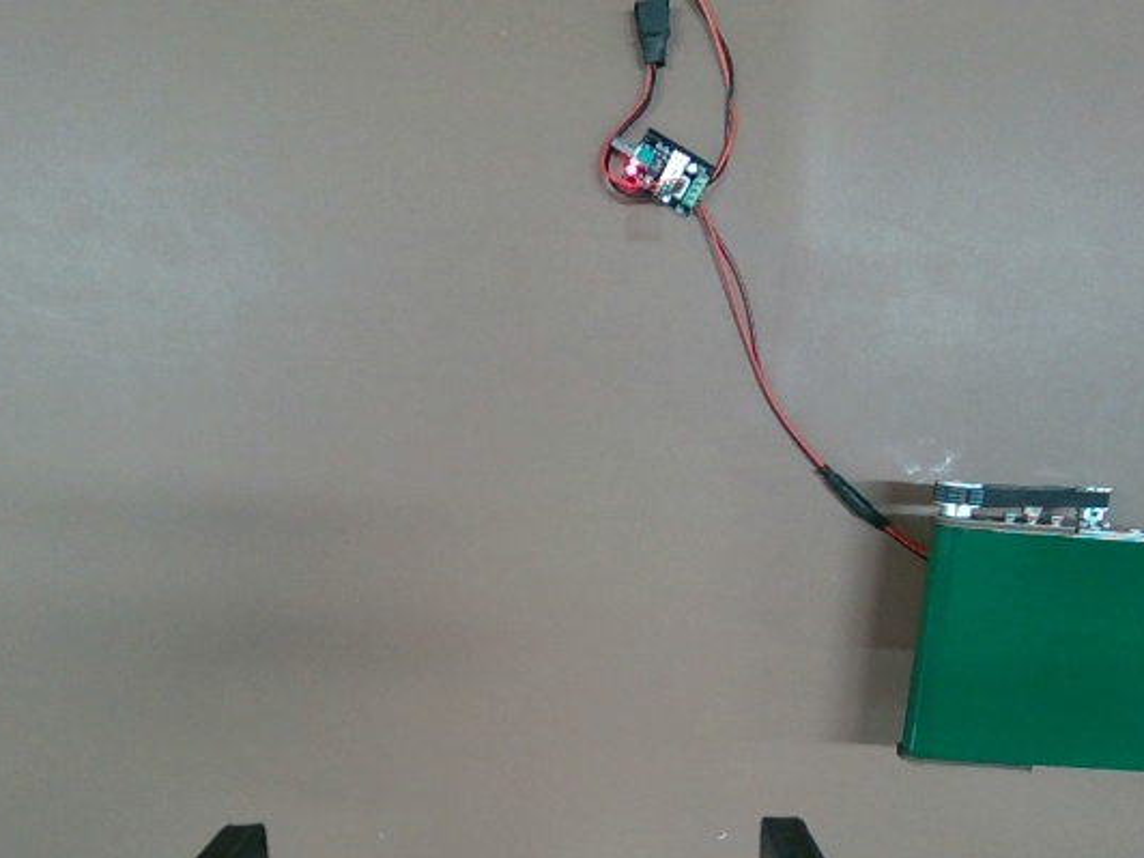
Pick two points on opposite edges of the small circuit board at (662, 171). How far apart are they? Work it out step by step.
Physical span ~ 6.4 cm
Endpoints: (614, 144), (702, 193)
Span in pixels = sqrt((702 - 614)**2 + (193 - 144)**2) = 101 px
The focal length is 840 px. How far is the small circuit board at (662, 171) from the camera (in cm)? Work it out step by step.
Distance = focal length * physical span / span in pixels = 840 * 6.4 / 101 = 53.2 cm
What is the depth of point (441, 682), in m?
0.591
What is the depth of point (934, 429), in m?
0.558
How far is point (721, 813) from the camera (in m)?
0.608
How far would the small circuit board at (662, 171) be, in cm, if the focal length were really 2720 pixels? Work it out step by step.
Distance = focal length * physical span / span in pixels = 2720 * 6.4 / 101 = 172.4 cm
